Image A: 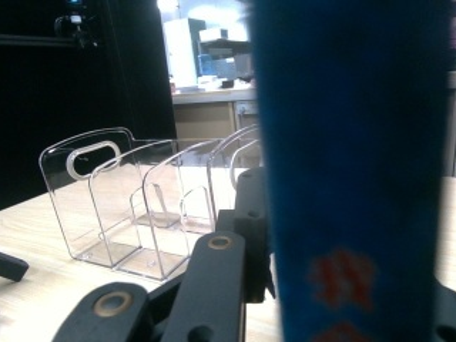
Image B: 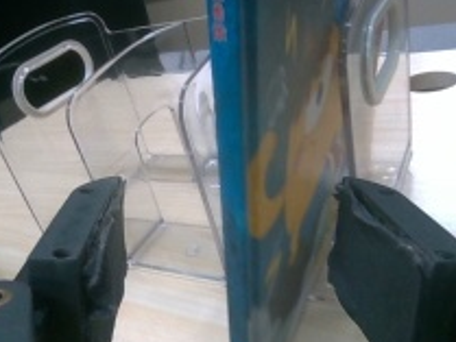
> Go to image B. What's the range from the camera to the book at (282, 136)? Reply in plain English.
From where the picture was taken, the book at (282, 136) is about 14.5 cm away.
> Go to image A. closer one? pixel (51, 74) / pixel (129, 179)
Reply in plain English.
Checking pixel (51, 74) against pixel (129, 179), the one with less depth is pixel (129, 179).
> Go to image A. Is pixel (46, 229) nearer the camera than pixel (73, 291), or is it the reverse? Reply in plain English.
Of pixel (46, 229) and pixel (73, 291), the one in front from the camera's view is pixel (73, 291).
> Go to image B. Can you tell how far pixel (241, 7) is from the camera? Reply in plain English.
The distance from the camera to pixel (241, 7) comes out to 10.2 cm.
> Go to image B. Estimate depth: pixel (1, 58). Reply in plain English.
The distance from the camera to pixel (1, 58) comes out to 31.0 cm.
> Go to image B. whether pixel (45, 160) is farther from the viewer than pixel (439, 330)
Yes.
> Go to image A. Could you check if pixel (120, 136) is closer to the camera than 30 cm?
No.
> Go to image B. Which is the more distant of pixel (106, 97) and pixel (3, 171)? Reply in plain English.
Comparing how far pixel (106, 97) and pixel (3, 171) are from the camera, the farther is pixel (3, 171).
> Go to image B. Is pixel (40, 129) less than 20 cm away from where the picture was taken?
No.
